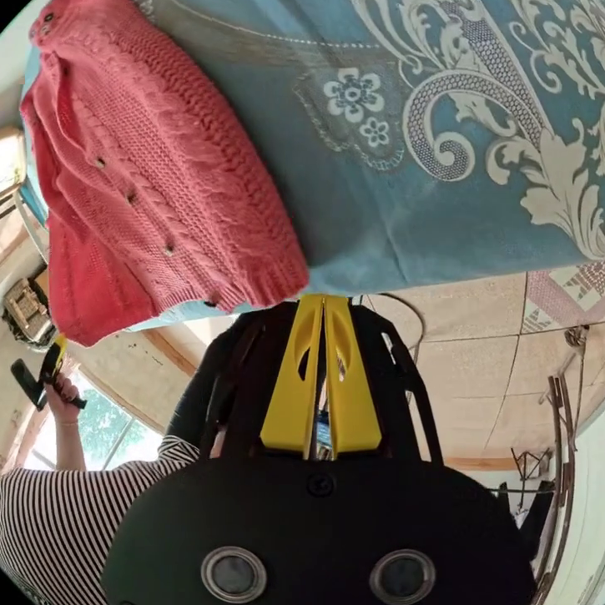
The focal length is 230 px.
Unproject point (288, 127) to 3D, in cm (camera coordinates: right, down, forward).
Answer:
(-1.1, -11.4, 12.7)

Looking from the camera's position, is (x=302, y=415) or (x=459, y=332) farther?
(x=459, y=332)

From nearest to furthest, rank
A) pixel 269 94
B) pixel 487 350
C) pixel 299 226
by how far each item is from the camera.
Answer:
1. pixel 269 94
2. pixel 299 226
3. pixel 487 350

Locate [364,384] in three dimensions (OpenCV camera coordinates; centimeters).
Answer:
(2.0, 2.7, 7.3)

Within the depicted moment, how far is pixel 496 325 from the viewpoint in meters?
0.668

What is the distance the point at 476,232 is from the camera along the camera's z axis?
0.116 metres

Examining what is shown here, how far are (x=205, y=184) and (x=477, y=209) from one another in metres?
0.170

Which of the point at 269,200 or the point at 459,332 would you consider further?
the point at 459,332

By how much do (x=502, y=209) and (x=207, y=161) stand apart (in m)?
0.185

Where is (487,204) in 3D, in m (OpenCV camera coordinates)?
(0.108, -0.058, 0.103)

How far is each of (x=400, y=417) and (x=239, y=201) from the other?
14.6 centimetres

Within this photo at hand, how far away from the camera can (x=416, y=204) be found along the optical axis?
0.410 ft

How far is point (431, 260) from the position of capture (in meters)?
0.144

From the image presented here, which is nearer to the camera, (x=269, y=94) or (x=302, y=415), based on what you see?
(x=302, y=415)

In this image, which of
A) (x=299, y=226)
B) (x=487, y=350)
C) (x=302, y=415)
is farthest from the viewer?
(x=487, y=350)

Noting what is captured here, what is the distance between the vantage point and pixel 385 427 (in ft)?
0.199

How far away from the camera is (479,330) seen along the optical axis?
71.8 cm

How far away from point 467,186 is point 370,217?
65 millimetres

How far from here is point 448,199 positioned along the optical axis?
0.113 m

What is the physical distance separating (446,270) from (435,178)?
6.5cm

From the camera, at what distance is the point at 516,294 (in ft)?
1.854

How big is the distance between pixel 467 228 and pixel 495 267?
0.038 metres

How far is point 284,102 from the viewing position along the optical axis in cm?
11.5
